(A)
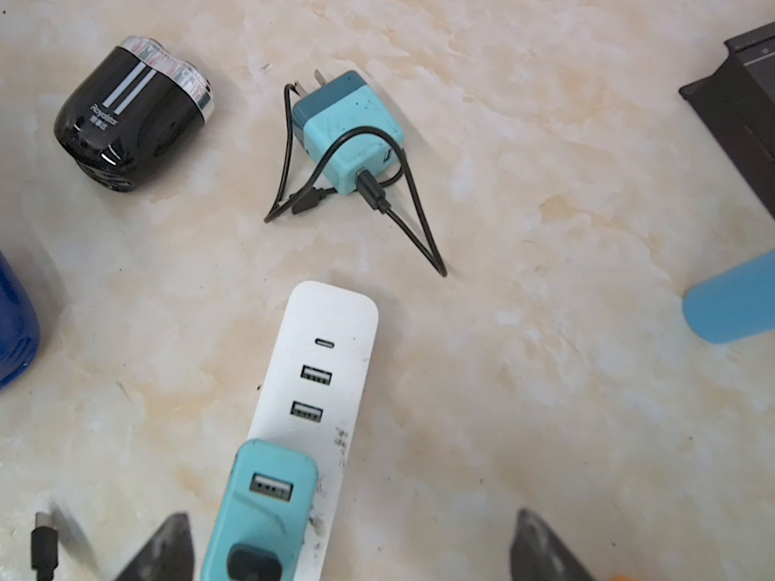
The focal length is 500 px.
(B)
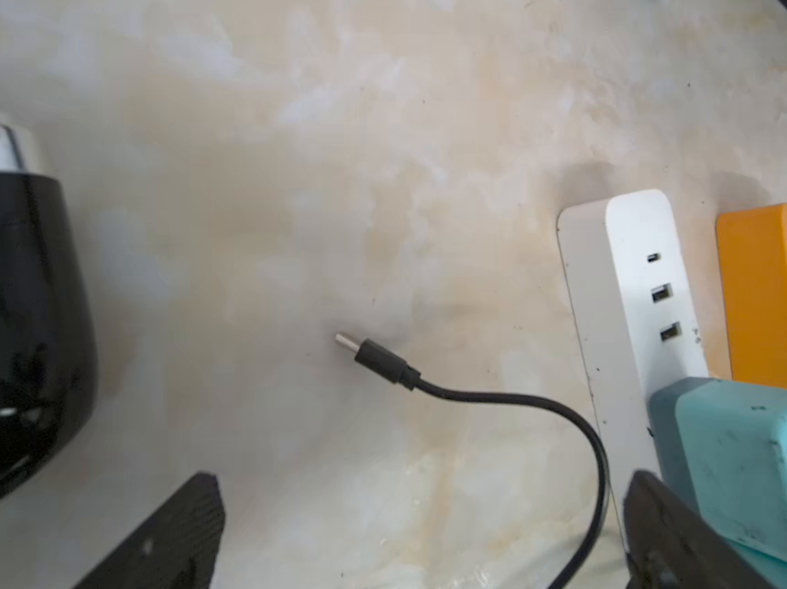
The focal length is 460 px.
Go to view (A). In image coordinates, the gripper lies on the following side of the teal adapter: right.
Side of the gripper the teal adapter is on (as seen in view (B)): right
